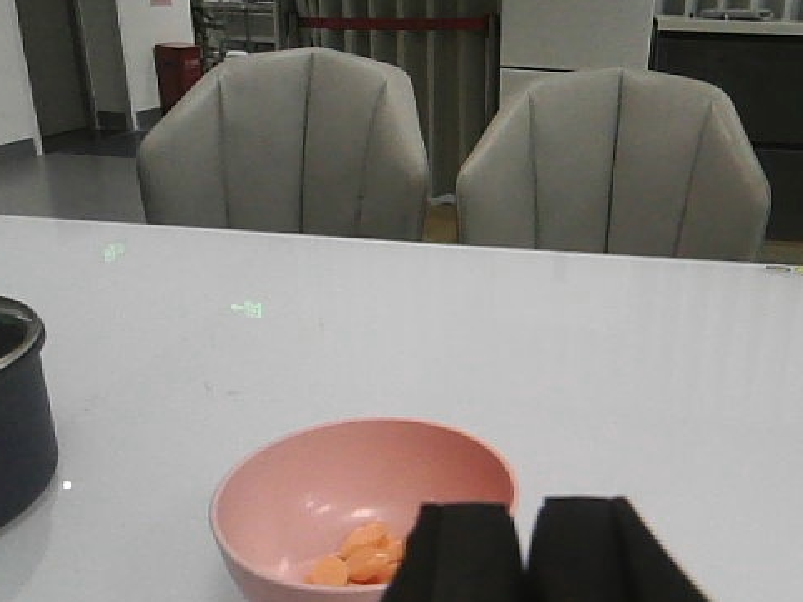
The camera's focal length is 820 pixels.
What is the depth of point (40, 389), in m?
0.446
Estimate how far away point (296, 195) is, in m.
1.443
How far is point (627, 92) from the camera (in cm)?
134.3
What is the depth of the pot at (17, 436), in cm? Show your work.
Real span ~ 12.0 cm
Edge pixels: (18, 303), (18, 514)
Span in the image = 514 - 303 = 211 px
Distance from the camera = focal length * real span / span in the image = 820 * 12.0 / 211 = 46.6 cm
